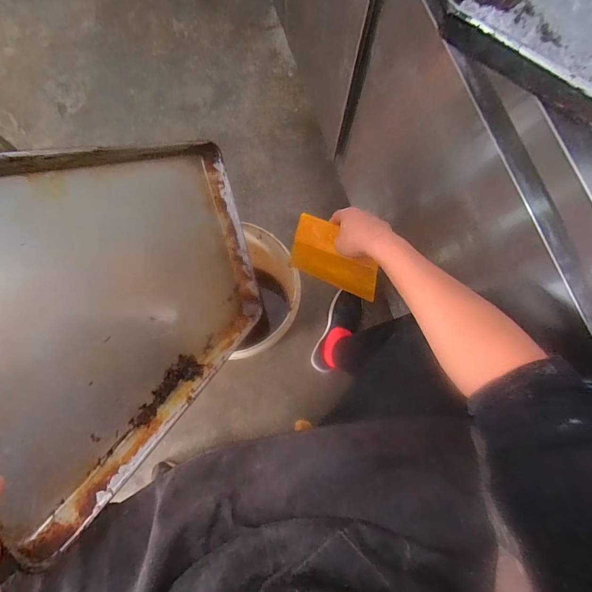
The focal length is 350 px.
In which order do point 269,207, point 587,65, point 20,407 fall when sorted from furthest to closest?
point 269,207 → point 20,407 → point 587,65

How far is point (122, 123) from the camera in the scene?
1.29 metres

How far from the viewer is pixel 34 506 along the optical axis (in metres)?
0.41

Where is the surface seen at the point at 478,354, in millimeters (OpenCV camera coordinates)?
(208, 67, 395)

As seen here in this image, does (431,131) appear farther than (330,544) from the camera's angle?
Yes

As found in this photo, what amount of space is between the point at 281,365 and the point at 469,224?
71.1 centimetres

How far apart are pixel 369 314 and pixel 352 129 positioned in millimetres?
528

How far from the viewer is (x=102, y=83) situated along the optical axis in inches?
52.56

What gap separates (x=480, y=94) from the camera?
439mm

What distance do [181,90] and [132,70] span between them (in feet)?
0.71

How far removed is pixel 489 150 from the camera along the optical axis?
455mm

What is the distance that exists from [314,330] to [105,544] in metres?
0.75

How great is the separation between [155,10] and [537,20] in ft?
4.80

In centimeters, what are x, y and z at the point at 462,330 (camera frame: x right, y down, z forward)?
(19.8, 4.1, 41.0)

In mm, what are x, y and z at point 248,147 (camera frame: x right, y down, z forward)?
(-172, -533, 1242)

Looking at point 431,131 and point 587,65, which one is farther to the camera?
point 431,131

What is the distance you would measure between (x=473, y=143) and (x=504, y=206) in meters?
0.10

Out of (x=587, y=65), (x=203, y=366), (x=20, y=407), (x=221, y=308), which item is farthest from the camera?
(x=221, y=308)

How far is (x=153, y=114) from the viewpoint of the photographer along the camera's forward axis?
130.8 cm

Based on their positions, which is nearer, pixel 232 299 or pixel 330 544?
pixel 330 544

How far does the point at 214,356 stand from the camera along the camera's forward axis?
68.4 centimetres

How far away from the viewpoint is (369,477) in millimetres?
455

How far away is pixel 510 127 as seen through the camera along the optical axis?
408 millimetres
